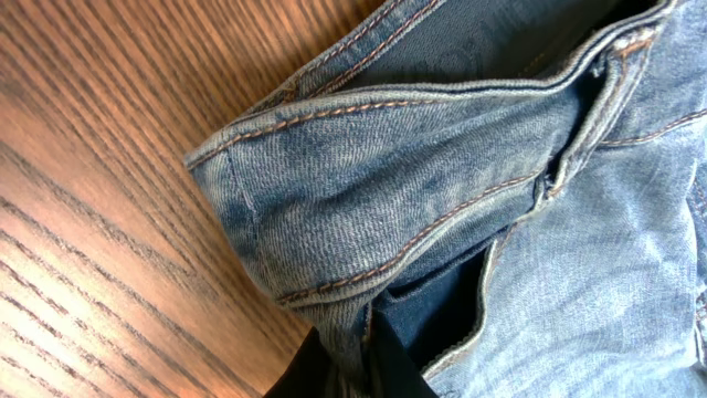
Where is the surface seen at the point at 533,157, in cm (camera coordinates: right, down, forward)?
(6.7, -1.6, 13.4)

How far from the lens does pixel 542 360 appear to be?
6.75 inches

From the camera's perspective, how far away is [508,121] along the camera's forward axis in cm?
12.6

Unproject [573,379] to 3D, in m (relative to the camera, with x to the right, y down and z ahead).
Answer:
(0.114, 0.093, 0.184)

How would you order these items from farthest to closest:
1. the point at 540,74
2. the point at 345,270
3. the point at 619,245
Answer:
the point at 619,245 → the point at 540,74 → the point at 345,270

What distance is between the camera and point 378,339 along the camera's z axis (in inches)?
2.89

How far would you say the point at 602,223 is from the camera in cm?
16.6

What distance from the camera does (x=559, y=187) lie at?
0.487 ft

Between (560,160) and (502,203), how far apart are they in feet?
0.11

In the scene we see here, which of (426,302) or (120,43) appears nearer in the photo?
(120,43)

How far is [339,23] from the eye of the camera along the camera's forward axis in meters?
0.11

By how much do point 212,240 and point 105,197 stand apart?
32mm

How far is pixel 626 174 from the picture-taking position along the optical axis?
164mm

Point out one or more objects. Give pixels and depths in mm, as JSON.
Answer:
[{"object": "waistband", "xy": [351, 245], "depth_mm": 90}]

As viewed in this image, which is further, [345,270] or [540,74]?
[540,74]

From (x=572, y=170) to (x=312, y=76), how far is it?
0.12 meters

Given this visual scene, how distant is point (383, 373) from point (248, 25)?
9.9cm

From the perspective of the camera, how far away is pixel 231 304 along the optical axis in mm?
121
